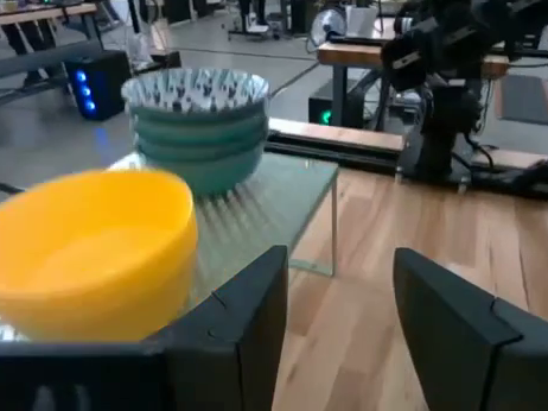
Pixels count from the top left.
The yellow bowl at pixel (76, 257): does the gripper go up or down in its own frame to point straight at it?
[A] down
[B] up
A
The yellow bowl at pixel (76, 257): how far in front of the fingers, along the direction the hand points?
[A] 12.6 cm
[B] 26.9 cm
A
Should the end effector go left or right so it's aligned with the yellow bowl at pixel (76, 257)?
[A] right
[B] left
B
